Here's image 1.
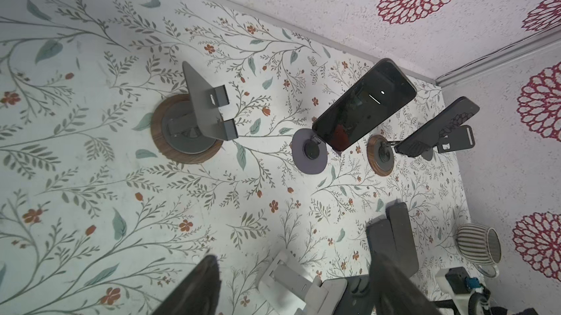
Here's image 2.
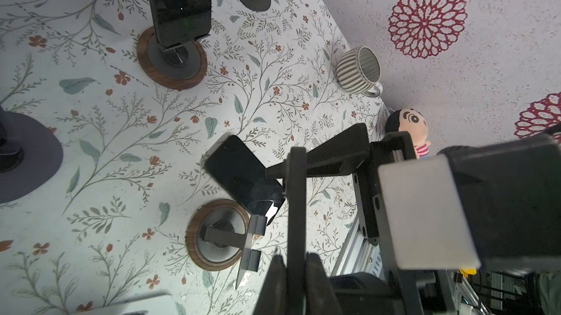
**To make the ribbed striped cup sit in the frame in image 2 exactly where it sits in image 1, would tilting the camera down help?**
no

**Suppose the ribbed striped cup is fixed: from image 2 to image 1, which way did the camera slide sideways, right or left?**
left

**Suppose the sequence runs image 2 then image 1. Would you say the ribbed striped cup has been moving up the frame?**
no

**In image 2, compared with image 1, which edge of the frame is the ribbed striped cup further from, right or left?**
right

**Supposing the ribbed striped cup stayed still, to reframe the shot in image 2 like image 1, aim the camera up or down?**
up

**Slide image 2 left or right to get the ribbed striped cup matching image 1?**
right

